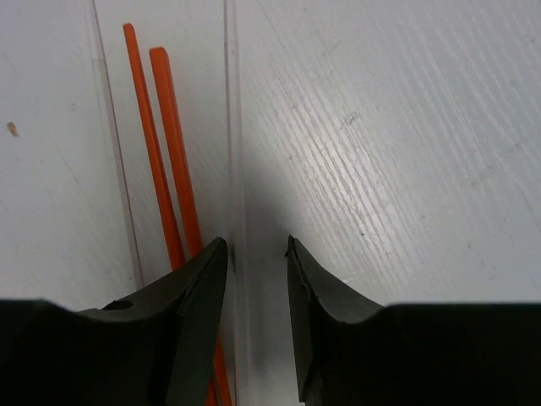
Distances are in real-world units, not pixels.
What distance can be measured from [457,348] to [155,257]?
0.460 ft

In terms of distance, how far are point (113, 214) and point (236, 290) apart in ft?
0.216

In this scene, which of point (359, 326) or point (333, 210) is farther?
point (333, 210)

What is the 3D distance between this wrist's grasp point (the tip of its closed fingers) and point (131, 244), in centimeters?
5.8

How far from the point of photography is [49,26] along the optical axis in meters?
0.143

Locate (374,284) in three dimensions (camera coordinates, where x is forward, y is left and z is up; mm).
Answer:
(152, -48, -35)

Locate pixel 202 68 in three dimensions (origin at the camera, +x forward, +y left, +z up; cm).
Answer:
(14.4, 3.0, 6.1)

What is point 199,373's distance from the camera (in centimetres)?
9.3

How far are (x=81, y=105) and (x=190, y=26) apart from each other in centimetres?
6.0

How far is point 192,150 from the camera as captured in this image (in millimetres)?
147

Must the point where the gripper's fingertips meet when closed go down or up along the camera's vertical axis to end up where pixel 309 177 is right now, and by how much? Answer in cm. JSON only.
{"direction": "up", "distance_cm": 3.0}

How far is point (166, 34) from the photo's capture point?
0.143 meters

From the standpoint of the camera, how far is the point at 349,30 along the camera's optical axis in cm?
14.2

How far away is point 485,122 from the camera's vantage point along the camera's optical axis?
0.473ft

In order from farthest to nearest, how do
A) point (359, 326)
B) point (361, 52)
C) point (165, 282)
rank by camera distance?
1. point (361, 52)
2. point (165, 282)
3. point (359, 326)

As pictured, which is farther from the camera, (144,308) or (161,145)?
(161,145)

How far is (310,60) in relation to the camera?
143mm

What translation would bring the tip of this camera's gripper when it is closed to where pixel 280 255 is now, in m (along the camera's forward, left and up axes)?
(0.001, -0.011, -0.005)

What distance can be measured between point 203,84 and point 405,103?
0.089 m

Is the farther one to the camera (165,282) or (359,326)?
(165,282)

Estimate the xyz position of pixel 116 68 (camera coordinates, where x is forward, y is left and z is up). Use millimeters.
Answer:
(144, 68, 61)

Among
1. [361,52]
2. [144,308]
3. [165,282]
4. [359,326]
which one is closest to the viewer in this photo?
[359,326]

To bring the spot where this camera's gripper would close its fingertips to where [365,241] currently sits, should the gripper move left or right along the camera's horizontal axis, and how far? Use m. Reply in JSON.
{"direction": "right", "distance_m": 0.049}

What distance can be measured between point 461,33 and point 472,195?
7.0 centimetres

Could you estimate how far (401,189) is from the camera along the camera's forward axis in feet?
0.483

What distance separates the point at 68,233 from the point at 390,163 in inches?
5.89

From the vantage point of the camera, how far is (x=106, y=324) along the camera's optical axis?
0.042 m
